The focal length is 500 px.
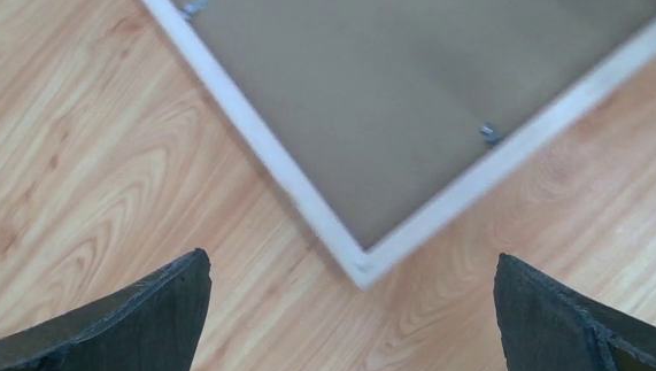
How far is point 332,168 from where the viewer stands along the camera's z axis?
0.33 m

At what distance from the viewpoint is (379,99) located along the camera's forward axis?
33.0 cm

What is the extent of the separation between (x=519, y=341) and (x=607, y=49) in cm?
24.9

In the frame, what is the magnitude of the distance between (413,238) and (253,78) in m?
0.15

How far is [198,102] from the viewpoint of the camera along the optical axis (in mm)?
360

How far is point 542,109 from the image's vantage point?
0.30 meters

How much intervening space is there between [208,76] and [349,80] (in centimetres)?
10.0

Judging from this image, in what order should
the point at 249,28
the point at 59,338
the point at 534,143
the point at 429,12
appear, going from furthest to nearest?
the point at 249,28, the point at 429,12, the point at 534,143, the point at 59,338

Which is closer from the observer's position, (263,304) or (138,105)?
(263,304)

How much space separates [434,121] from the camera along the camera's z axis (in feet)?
1.05

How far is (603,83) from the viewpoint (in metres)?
0.29

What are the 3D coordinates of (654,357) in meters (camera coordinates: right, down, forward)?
(0.050, 0.027, 0.072)

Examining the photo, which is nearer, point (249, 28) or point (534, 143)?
point (534, 143)

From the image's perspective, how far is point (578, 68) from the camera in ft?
0.99

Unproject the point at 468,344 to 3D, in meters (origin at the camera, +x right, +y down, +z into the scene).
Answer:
(0.089, 0.100, 0.306)

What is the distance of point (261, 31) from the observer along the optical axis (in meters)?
0.35

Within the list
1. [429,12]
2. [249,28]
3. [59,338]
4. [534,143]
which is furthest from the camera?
[249,28]

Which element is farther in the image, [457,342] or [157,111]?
[157,111]

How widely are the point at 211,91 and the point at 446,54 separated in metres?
0.16

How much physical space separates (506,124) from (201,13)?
0.23 meters

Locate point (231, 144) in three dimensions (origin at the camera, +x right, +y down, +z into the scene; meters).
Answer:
(-0.067, -0.029, 0.352)

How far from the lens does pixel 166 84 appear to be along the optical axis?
1.201ft

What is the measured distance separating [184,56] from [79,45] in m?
0.09
